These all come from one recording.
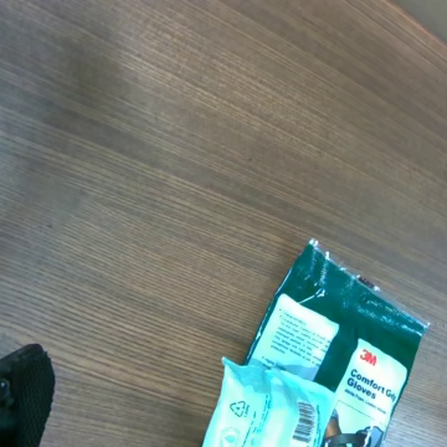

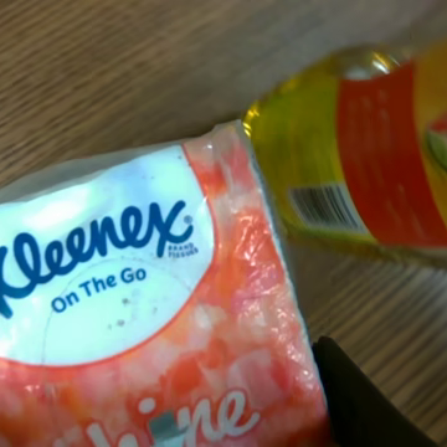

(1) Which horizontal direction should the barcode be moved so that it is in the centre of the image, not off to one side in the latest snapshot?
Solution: left
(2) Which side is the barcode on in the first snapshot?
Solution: right
